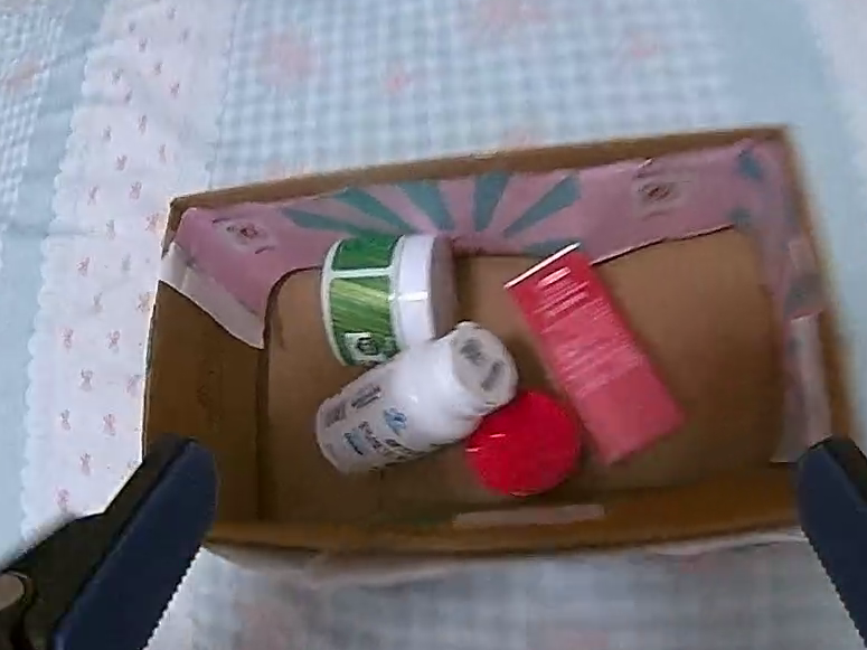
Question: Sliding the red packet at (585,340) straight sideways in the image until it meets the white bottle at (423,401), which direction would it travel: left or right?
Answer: left

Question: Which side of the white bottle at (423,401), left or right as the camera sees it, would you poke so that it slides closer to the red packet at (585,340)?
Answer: left

